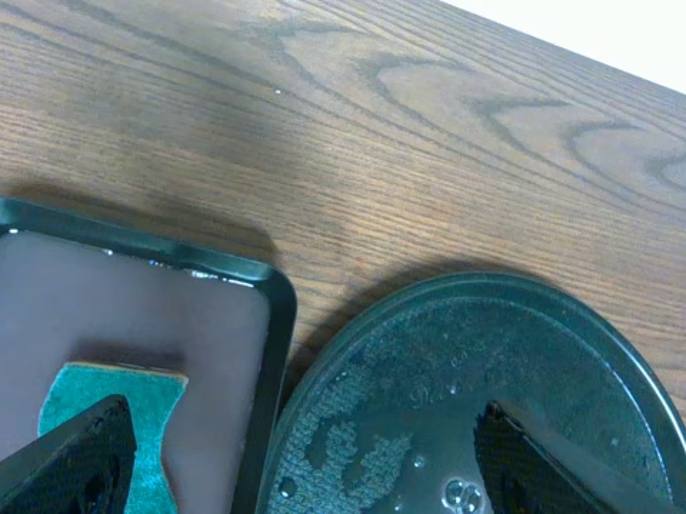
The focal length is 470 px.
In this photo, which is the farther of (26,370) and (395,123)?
(395,123)

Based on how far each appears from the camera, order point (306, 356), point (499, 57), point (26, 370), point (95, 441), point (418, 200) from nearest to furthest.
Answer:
point (95, 441) < point (26, 370) < point (306, 356) < point (418, 200) < point (499, 57)

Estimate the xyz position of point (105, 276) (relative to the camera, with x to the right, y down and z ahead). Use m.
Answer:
(-0.146, 0.012, 0.273)

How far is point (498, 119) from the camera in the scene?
42.7 cm

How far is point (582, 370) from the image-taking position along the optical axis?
0.385 m

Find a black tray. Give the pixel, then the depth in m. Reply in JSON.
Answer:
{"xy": [273, 343], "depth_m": 0.294}

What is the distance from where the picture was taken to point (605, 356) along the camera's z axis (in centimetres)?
39.2

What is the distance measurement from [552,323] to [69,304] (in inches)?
13.84

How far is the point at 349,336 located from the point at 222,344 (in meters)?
0.084

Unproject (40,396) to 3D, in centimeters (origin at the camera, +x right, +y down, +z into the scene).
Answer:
(-17.0, 7.9, 24.6)

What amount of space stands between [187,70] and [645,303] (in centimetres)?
43.6

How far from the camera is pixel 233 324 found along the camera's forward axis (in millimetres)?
295

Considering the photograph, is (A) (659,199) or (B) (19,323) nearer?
(B) (19,323)

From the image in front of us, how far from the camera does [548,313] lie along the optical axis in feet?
1.251

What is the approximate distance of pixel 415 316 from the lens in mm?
341

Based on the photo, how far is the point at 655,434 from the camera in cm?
39.2

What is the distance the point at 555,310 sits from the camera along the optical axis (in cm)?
38.1

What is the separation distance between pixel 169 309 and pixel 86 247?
63mm

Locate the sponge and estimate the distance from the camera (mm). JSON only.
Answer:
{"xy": [153, 393], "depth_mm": 247}
